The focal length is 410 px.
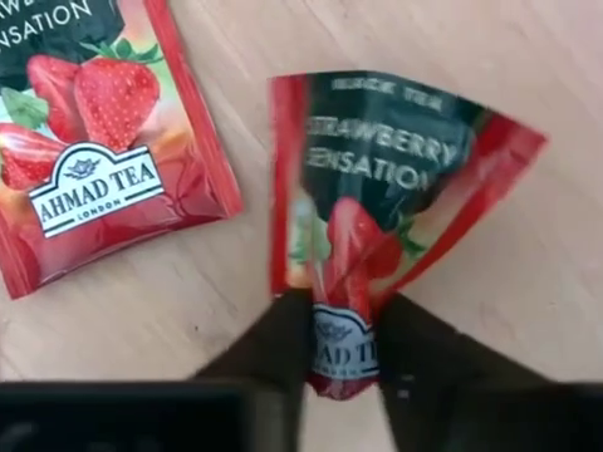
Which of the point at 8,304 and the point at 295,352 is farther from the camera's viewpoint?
the point at 8,304

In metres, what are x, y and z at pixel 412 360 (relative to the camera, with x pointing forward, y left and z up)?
(0.072, -0.020, -0.024)

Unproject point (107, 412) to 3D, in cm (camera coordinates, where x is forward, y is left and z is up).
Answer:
(3.5, 1.7, -1.6)

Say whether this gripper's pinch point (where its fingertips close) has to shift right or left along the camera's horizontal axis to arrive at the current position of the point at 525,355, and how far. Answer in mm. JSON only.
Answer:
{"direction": "right", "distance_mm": 47}

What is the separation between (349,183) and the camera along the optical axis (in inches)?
3.40

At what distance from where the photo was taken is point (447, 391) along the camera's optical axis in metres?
0.059

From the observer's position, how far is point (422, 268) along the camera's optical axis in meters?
0.092

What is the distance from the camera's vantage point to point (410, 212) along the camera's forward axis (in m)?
0.087

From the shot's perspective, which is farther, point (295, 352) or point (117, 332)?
point (117, 332)

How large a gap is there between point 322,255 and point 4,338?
8.1 cm

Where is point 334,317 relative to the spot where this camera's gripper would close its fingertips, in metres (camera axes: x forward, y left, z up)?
(-0.021, 0.002, -0.001)

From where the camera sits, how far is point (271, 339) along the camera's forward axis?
0.071 m

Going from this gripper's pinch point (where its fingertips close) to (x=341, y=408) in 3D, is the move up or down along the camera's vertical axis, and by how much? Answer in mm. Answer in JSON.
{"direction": "down", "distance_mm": 27}

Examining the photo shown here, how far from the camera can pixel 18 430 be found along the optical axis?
0.116ft

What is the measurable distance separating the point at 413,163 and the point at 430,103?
1.2 centimetres

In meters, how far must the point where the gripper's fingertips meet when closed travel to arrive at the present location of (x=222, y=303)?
0.031

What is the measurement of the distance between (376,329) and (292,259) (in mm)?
24

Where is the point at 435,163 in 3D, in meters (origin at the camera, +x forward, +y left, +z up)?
(0.085, -0.028, 0.013)

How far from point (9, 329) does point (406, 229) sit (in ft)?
0.321

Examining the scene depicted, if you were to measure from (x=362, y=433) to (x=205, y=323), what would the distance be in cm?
4.9

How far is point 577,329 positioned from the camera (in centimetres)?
10.1

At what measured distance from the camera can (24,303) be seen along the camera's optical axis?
9.6cm

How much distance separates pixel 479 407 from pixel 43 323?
0.097 m

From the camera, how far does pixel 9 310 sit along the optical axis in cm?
9.7
